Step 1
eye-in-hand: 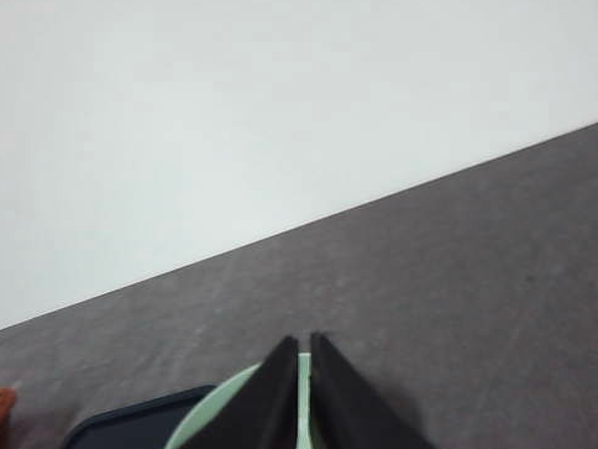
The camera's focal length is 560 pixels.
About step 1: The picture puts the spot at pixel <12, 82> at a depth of 29.3 inches.
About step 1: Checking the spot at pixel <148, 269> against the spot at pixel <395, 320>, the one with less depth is the spot at pixel <395, 320>.
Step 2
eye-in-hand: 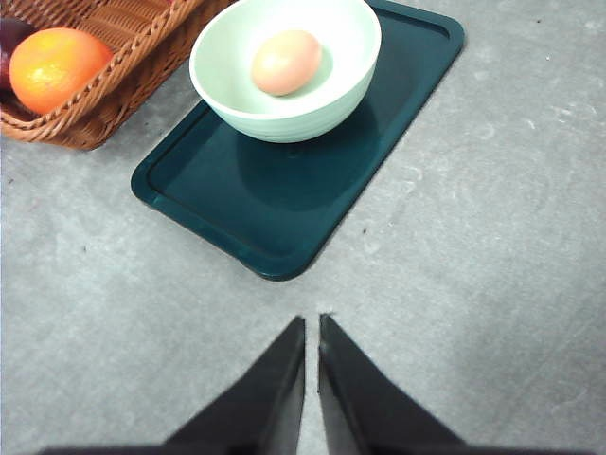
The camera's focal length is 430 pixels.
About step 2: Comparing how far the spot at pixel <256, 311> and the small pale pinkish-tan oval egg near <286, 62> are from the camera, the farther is the small pale pinkish-tan oval egg near <286, 62>.
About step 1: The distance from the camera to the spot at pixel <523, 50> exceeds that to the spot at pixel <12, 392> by 5.7 inches.
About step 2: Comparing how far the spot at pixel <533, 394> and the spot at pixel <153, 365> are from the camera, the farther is the spot at pixel <153, 365>.
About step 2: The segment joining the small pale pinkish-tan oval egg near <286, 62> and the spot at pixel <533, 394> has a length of 10.6 inches.
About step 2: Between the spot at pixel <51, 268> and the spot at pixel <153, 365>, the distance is 4.5 inches.
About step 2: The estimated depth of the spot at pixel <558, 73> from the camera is 12.9 inches.
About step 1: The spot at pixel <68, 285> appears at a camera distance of 33.9 inches.
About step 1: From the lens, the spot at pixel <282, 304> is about 23.4 inches away.
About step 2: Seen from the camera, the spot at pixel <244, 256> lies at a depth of 11.2 inches.
